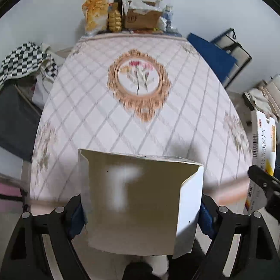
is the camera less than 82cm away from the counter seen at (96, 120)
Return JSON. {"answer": true}
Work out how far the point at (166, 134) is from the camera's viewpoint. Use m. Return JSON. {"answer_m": 0.337}
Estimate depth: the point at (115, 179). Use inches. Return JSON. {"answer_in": 3.4}
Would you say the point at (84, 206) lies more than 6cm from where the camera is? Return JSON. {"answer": true}
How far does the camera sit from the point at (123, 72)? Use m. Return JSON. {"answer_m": 0.431}
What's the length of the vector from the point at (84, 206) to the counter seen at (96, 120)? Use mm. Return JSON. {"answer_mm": 288}
